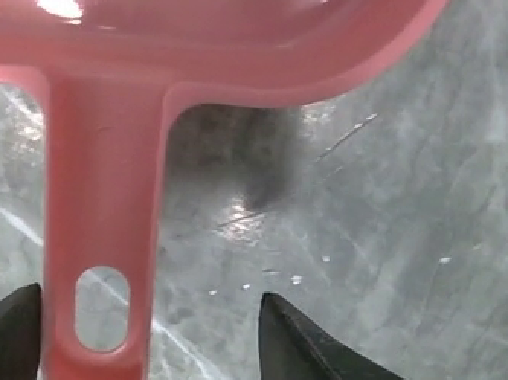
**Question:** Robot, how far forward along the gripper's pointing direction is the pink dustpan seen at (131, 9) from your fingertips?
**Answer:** ~5.9 cm

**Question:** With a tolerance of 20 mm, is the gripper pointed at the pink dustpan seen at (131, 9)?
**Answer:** no

